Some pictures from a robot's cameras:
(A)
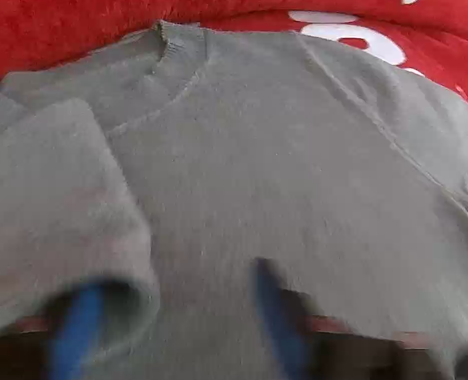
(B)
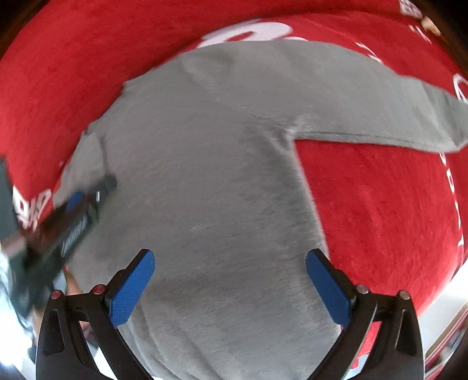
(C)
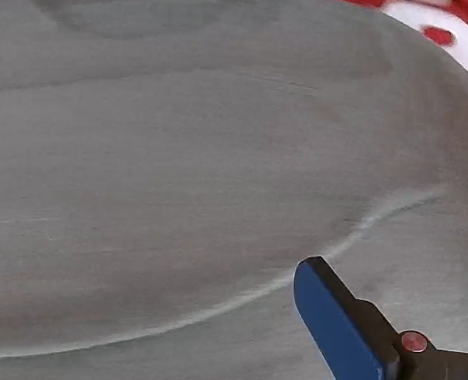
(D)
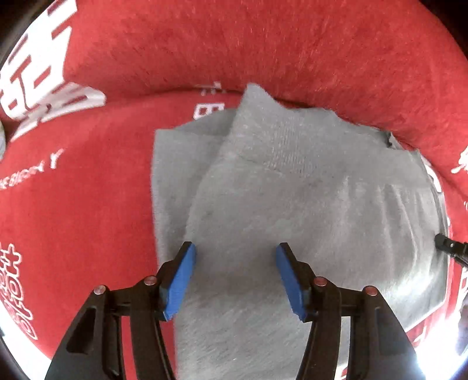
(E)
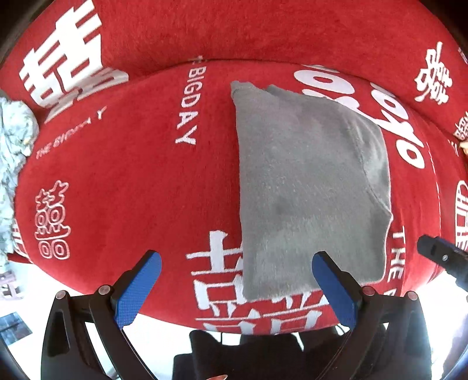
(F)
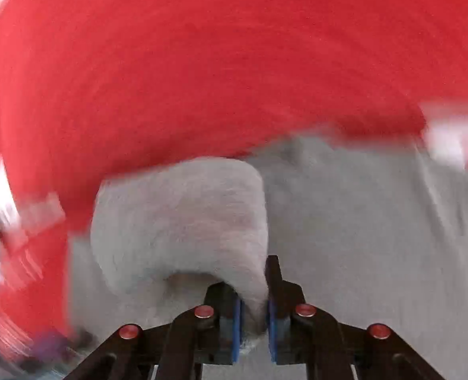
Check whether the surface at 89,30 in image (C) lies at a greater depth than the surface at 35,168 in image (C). Yes
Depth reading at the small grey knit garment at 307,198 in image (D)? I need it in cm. Depth: 12.6 cm.
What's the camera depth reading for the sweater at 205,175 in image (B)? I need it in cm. It's roughly 17.9 cm from the lens.
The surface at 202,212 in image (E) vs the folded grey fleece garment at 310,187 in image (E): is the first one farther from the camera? Yes
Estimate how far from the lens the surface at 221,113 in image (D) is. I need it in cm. It's 19.2 cm away.
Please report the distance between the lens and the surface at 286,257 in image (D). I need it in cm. Its depth is about 9.1 cm.
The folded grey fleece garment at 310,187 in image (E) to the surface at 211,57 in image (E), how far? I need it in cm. Approximately 31.5 cm.
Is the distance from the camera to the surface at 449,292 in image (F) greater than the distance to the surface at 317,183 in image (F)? No
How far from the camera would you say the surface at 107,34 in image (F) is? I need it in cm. About 14.7 cm from the camera.
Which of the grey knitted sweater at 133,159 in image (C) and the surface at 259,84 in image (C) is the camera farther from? I think the surface at 259,84 in image (C).
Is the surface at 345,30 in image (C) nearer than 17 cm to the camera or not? No
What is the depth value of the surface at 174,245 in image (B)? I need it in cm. 17.5 cm from the camera.
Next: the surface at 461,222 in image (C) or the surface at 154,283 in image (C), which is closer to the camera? The surface at 154,283 in image (C), I think.
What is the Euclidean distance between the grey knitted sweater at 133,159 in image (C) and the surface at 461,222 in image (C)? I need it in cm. Approximately 22.8 cm.
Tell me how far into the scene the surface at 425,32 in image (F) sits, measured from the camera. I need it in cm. About 11.9 cm from the camera.
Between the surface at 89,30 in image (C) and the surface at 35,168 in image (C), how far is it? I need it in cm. roughly 9.4 cm
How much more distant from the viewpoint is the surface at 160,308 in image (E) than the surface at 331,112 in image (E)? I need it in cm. That's about 4.3 cm.
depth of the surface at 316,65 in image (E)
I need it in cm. I'd estimate 29.5 cm.
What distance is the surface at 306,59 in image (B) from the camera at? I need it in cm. Approximately 16.8 cm.
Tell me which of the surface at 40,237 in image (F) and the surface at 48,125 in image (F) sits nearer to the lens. The surface at 48,125 in image (F) is nearer the lens.
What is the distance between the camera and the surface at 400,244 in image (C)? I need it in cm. That's 23.0 cm.
